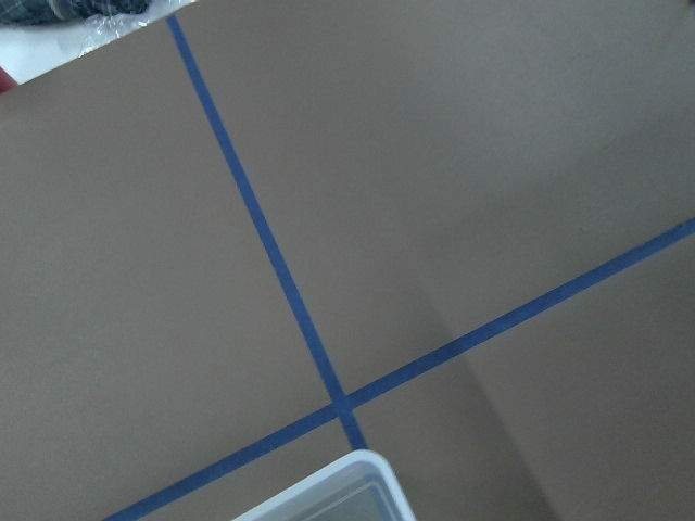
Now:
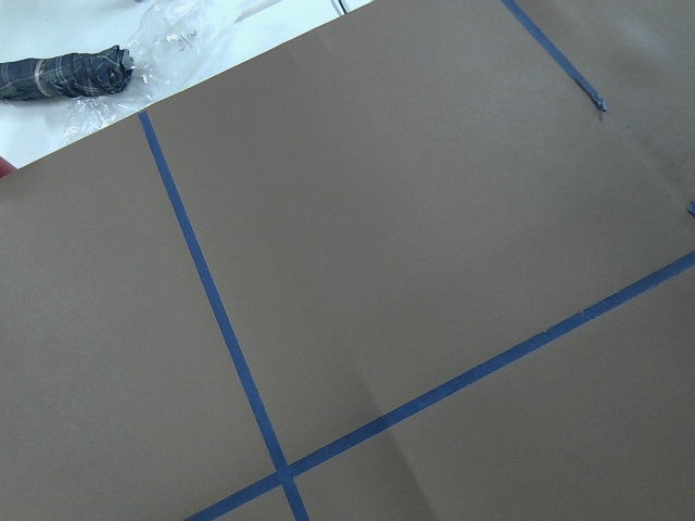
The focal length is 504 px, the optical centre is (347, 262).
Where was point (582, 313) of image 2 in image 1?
[687, 224]
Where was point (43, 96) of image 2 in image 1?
[56, 18]
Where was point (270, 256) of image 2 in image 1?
[319, 167]
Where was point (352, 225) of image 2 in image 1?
[412, 132]
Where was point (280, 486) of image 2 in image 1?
[337, 418]
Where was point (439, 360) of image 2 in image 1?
[520, 278]
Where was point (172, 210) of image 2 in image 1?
[205, 119]
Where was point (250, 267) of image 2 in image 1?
[296, 179]
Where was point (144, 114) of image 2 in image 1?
[173, 18]
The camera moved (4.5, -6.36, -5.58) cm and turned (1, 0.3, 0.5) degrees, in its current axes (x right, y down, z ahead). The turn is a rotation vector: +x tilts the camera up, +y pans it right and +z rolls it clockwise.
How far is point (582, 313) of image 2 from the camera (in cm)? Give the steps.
In image 1: (687, 224)
Lens distortion: small
Without the rotation = (687, 224) rotated by (-1, -0.3, -0.5) degrees = (682, 230)
Shift in x = 682 - 582 = 100 px
Pixels from centre = 682 - 347 = 335 px
Depth = (focal length × move right - pixels from centre × move ahead) / shift = (504 × 4.5 - 335 × (-5.58)) / 100 = (2268 - (-1869.3)) / 100 = 4137.3 / 100 = 41.4 cm
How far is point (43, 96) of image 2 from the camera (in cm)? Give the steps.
In image 1: (56, 18)
Lens distortion: small
Without the rotation = (56, 18) rotated by (-1, -0.3, -0.5) degrees = (53, 31)
Shift in y = 31 - 96 = -65 px
Pixels from centre = 31 - 262 = -231 px
Depth = (focal length × move down - pixels from centre × move ahead) / shift = (504 × (-6.36) - (-231) × (-5.58)) / (-65) = (-3205.44 - 1288.98) / (-65) = -4494.42 / (-65) = 69.1 cm
